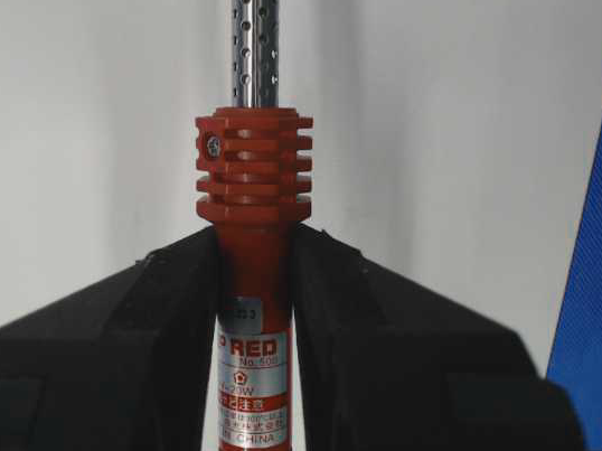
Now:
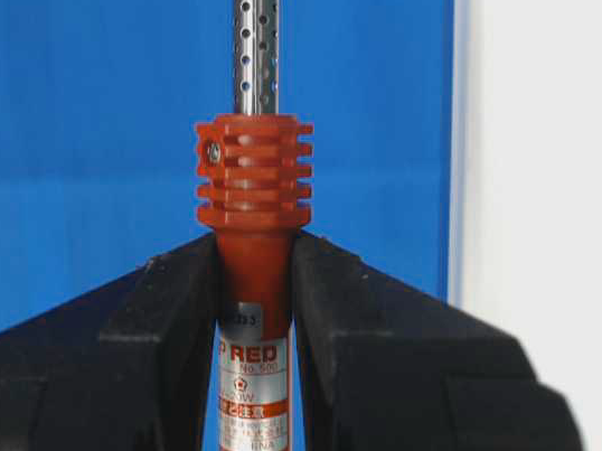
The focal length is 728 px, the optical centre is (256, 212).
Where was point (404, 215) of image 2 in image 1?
out of view
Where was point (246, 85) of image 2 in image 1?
moved
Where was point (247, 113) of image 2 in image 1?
moved
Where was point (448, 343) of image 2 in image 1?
on the gripper
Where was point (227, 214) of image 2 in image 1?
moved
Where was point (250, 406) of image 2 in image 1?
moved
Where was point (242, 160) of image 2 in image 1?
moved
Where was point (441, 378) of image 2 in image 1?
on the gripper
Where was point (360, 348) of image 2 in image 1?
on the gripper
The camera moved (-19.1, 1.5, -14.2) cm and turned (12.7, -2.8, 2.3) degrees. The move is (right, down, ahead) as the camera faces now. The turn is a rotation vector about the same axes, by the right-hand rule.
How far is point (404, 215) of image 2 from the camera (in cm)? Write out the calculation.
Match in image 1: out of view, so can't triangulate
Estimated depth ≈ 32.5 cm
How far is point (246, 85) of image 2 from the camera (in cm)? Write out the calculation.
Match in image 1: it moved, so can't triangulate
Estimated depth ≈ 15.2 cm
